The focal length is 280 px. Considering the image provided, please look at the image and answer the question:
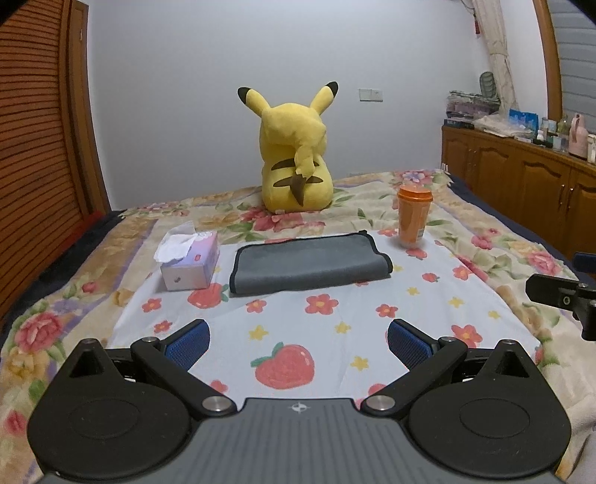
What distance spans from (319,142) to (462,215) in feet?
1.721

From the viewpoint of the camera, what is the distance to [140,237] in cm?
75.9

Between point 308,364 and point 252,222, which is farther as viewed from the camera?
point 252,222

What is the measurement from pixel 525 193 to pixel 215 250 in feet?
4.991

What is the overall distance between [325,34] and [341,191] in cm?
128.1

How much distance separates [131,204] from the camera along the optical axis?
1.751 metres

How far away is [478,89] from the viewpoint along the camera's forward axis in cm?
159.1

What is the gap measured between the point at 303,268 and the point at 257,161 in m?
1.437

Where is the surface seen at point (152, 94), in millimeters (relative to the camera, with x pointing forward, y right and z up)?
(1411, -992, 1090)

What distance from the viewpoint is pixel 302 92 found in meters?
1.578

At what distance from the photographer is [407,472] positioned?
0.037 m

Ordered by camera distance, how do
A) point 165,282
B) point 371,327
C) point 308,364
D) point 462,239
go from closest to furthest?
point 308,364 → point 371,327 → point 165,282 → point 462,239

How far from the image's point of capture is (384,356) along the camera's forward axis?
344mm

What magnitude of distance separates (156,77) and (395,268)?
1.867 metres

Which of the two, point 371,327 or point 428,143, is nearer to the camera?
point 371,327

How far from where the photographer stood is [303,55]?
144.9 cm

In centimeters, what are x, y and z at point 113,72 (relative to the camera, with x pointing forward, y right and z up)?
(124.9, -131.2, 129.5)

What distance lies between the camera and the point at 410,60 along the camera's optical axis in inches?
58.90

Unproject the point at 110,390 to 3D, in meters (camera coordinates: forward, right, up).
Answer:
(0.054, -0.051, -0.035)

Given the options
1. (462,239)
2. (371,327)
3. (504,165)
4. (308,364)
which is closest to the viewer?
(308,364)

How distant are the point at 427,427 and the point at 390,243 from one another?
0.614 m

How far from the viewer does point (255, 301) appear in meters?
0.463

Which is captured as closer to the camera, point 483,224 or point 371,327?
point 371,327
